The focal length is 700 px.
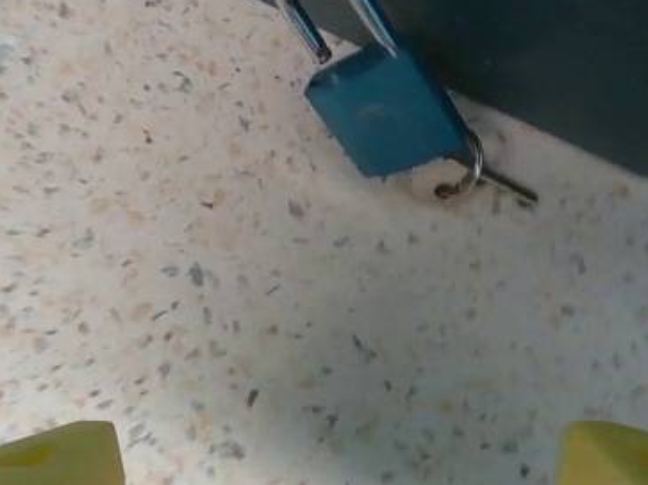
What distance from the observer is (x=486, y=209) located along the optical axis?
157 millimetres

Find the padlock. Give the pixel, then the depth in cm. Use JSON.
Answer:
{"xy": [381, 104], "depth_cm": 13.5}

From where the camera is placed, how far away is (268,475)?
152 mm

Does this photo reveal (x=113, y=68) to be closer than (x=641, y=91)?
No

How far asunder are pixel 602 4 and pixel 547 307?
74 millimetres

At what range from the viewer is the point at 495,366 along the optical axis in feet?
0.501

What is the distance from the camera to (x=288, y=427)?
0.502 ft

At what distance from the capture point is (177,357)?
156mm

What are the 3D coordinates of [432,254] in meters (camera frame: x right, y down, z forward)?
(0.024, 0.002, 0.156)

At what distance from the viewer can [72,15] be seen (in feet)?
0.546

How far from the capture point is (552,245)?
155 millimetres

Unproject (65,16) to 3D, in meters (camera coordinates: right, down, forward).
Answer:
(-0.063, -0.055, 0.166)

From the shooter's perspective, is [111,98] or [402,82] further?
[111,98]

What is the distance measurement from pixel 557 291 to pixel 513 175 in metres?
0.028

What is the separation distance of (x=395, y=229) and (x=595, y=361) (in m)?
0.052

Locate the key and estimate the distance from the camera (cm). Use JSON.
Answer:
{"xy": [473, 184], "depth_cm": 15.6}

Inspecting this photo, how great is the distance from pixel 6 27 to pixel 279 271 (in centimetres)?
9.0

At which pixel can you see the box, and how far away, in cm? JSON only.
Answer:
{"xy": [595, 32], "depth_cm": 10.7}

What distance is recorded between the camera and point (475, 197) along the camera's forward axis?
0.157 meters
